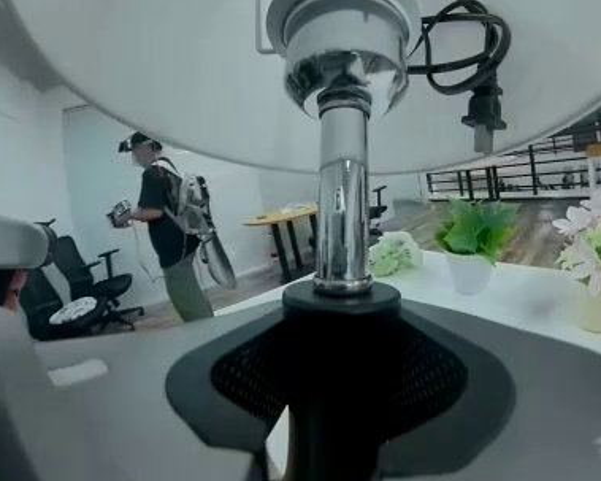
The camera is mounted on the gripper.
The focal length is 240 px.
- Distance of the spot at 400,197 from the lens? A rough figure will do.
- ~392 cm
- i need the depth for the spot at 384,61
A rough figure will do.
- ~6 cm
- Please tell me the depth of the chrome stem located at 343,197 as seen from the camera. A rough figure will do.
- ~8 cm
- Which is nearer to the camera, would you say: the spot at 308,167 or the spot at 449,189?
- The spot at 308,167
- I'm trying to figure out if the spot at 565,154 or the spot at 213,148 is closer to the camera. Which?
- The spot at 213,148
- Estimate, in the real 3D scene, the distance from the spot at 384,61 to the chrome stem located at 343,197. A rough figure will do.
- ~5 cm
